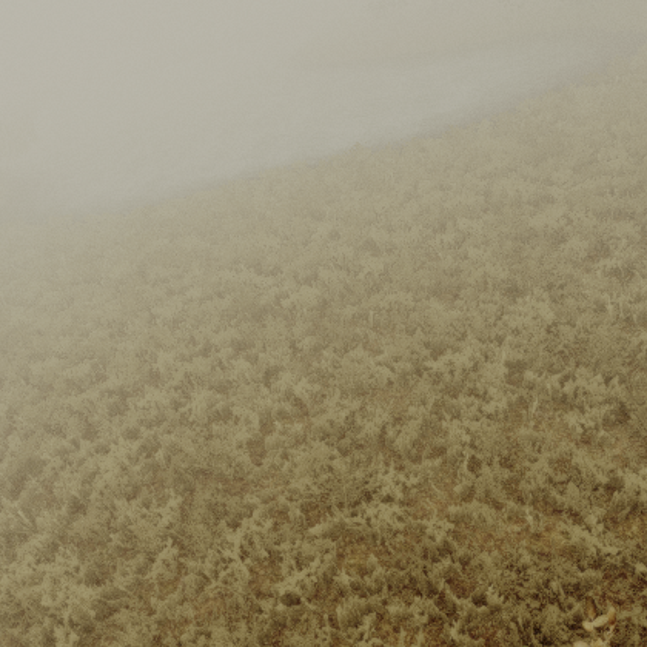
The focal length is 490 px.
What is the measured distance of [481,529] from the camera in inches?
217

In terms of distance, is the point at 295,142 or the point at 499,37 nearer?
the point at 295,142

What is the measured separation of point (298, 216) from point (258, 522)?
8.04m

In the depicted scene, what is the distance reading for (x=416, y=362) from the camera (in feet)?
26.2

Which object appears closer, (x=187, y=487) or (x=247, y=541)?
(x=247, y=541)

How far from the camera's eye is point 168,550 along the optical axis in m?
5.71

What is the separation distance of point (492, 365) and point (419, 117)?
47.7 feet

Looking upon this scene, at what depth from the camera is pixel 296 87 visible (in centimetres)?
3001

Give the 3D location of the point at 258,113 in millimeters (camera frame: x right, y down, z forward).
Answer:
(-3606, -11253, 26776)

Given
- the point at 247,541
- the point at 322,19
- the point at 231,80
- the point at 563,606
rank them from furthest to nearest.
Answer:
the point at 322,19 → the point at 231,80 → the point at 247,541 → the point at 563,606

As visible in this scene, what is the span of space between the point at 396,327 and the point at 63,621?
625cm

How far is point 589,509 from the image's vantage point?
5.31 meters

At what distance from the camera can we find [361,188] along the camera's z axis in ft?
47.4

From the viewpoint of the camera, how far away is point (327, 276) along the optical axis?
9770mm

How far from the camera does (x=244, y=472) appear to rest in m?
6.71

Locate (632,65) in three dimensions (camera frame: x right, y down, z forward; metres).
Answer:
(9.70, -8.14, 16.83)

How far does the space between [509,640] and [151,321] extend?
28.7ft

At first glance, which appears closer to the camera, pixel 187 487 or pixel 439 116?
pixel 187 487

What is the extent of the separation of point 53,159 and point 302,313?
28.1 metres

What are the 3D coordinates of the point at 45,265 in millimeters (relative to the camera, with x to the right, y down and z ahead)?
(-7938, -1636, 13522)

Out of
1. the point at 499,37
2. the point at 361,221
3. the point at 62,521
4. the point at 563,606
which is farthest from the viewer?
the point at 499,37

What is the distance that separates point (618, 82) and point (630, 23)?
25.6ft
